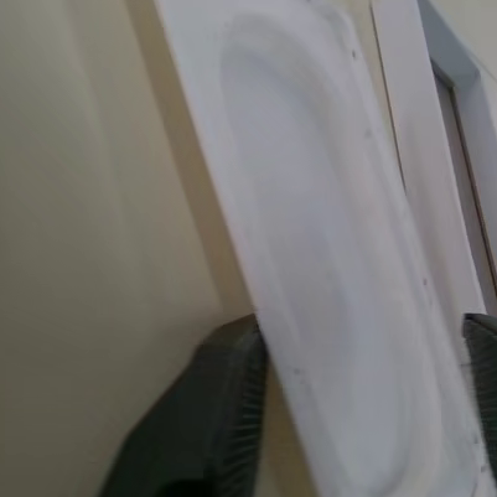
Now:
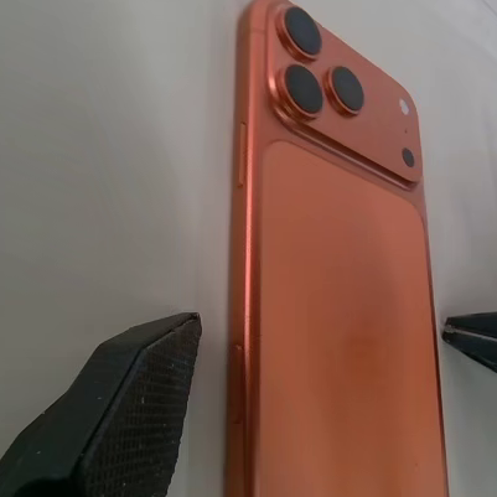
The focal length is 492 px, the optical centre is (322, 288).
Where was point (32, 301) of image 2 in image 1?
out of view
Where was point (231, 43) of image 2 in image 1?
out of view
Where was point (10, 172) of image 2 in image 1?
out of view
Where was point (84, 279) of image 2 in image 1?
out of view
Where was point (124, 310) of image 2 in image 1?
out of view
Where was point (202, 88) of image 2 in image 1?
out of view
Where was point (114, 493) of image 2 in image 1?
on the gripper
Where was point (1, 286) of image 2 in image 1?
out of view
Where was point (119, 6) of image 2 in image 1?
out of view
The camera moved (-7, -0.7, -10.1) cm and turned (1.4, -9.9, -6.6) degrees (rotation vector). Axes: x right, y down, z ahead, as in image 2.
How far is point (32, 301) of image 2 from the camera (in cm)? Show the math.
Same point in image 1: out of view, so can't triangulate
Depth ≈ 8.5 cm
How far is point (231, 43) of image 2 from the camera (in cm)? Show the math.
Same point in image 1: out of view, so can't triangulate
Depth ≈ 13.2 cm
